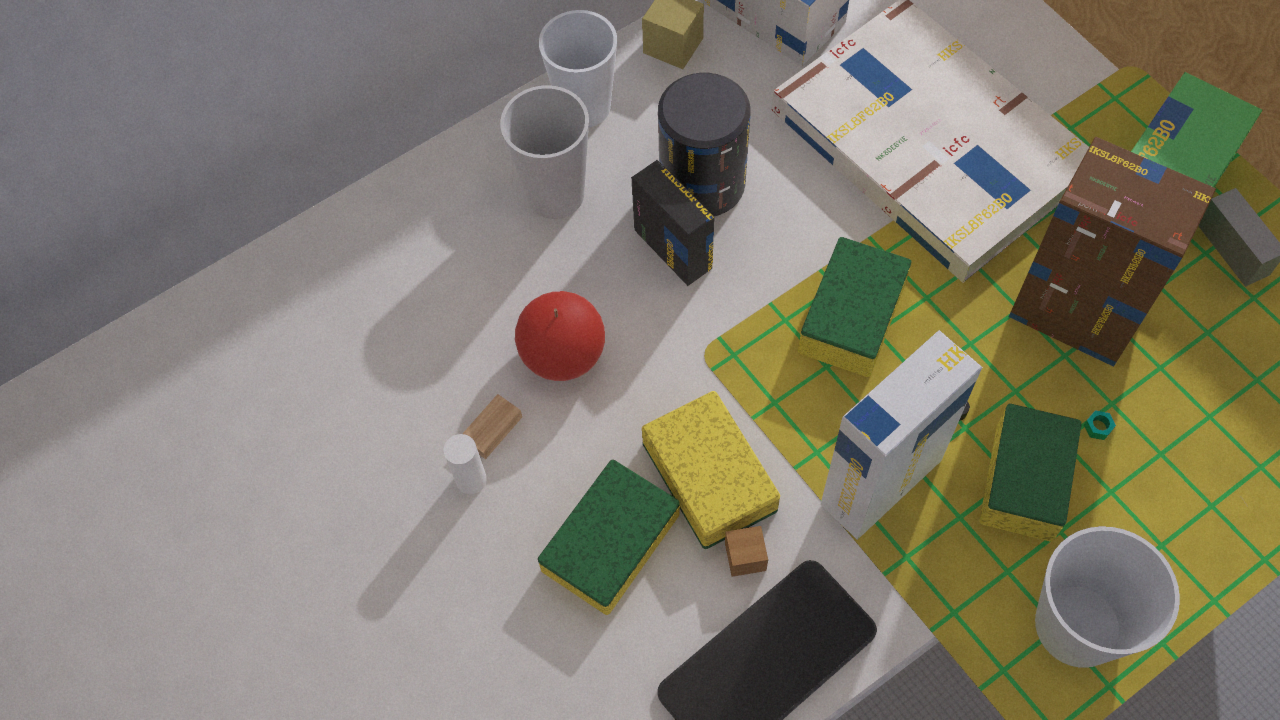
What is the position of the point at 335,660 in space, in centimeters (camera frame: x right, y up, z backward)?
(-22.4, -22.1, -101.7)

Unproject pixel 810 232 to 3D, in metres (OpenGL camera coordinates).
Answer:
(0.145, 0.108, -1.169)

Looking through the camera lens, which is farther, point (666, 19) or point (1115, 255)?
point (666, 19)

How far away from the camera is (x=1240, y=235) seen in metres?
1.112

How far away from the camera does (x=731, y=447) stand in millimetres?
1048

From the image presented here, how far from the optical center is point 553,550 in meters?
1.021

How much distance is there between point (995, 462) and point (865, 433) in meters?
0.179

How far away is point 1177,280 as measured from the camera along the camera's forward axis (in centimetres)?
113.8

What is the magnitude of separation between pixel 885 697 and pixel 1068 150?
96.1cm

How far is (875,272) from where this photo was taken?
1.104 metres

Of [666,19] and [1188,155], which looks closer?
[1188,155]

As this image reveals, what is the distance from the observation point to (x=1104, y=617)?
3.313ft

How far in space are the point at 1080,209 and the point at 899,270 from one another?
17.3cm

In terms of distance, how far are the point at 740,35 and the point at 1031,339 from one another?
0.389 meters

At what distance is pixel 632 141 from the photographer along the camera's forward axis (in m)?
1.216

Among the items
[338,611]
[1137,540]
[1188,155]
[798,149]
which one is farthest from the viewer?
[798,149]

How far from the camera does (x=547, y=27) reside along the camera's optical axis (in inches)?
45.71
